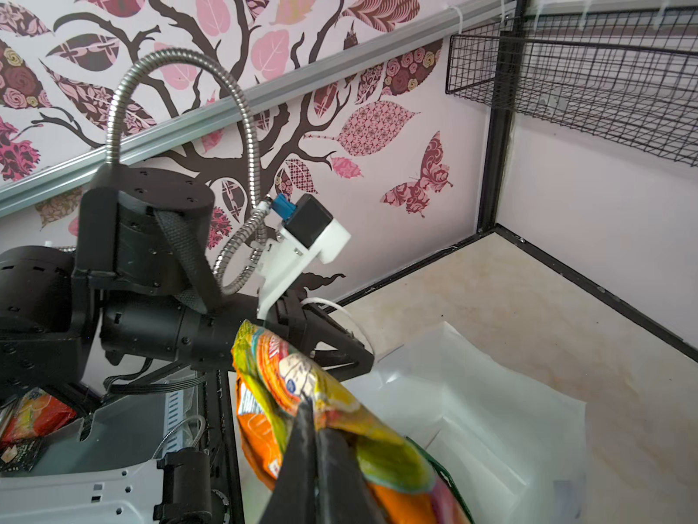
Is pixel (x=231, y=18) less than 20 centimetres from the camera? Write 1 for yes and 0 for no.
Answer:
0
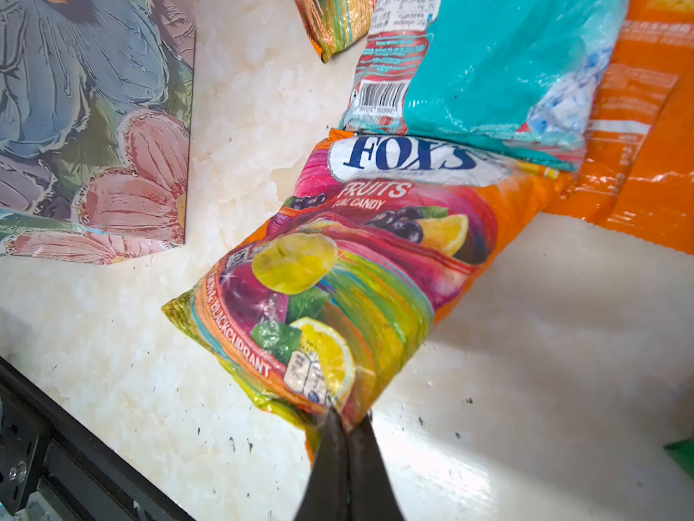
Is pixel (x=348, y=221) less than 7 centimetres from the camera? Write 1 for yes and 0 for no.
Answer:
0
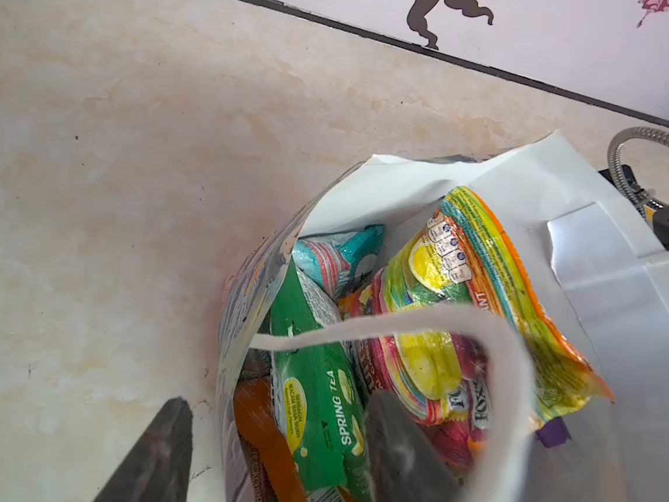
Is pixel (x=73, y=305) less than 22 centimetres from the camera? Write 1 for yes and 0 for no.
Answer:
0
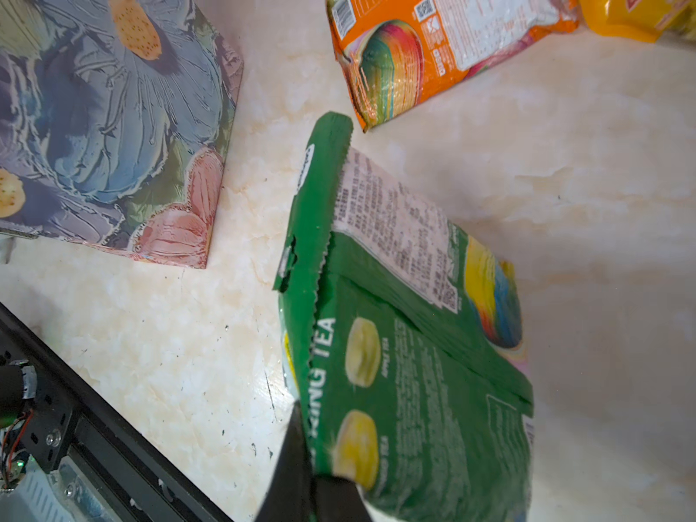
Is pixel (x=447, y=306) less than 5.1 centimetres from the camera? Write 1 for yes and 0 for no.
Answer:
0
